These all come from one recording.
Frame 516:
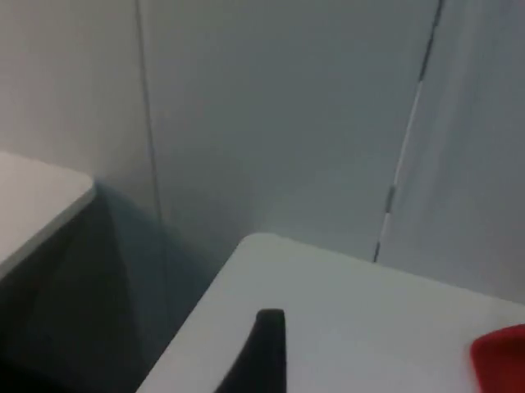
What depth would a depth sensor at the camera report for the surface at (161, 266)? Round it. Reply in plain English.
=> The depth is 97 centimeters.
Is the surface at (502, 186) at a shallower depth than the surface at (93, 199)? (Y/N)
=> Y
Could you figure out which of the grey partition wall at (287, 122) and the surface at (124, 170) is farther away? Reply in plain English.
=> My answer is the surface at (124, 170).
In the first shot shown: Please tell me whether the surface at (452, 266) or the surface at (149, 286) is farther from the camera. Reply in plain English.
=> The surface at (149, 286) is the farther one.
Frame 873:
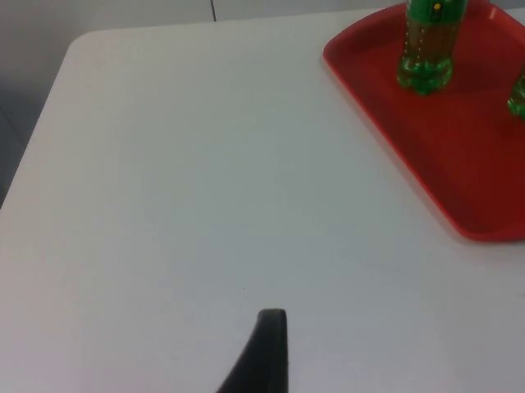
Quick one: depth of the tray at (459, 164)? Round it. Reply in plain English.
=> I'd estimate 52 centimeters.
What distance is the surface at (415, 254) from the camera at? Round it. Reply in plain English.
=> About 46 centimeters from the camera.
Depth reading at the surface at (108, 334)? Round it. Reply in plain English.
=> It's about 43 centimeters away.
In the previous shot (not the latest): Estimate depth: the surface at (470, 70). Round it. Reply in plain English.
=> It's about 56 centimeters away.
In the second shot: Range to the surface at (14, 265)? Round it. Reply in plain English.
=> It's 49 centimeters away.
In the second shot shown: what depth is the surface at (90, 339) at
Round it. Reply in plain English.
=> Estimated at 43 centimeters.
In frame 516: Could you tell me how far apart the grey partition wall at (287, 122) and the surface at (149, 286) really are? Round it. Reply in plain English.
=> About 51 centimeters.
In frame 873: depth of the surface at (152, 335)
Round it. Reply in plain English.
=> Around 43 centimeters.
